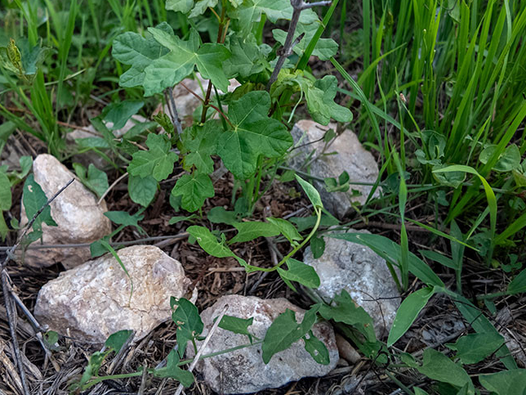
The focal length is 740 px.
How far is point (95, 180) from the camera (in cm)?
87.5
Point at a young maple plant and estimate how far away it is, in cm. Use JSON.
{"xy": [220, 64], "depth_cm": 70.6}
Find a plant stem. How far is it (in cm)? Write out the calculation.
Position in the image: (220, 42)
Endpoints: (202, 123), (223, 4)
Size in pixels = √((223 − 202)² + (123 − 4)²) = 121 px
Physical size ≈ 12.3 cm
Distance = focal length × physical size / size in pixels = 740 × 12.3 / 121 = 75.2 cm
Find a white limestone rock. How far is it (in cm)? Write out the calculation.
Position in the image: (113, 294)
Endpoints: (36, 314), (184, 275)
Size in pixels = √((184 − 36)² + (314 − 275)²) = 153 px
Physical size ≈ 16.3 cm
Distance = focal length × physical size / size in pixels = 740 × 16.3 / 153 = 78.8 cm
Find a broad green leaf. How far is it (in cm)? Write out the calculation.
Position in the image: (251, 135)
Endpoints: (238, 177), (265, 92)
Size in pixels = √((265 − 238)² + (177 − 92)²) = 89 px
Physical size ≈ 8.7 cm
Distance = focal length × physical size / size in pixels = 740 × 8.7 / 89 = 72.3 cm
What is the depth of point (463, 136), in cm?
80.5
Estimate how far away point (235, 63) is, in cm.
73.9
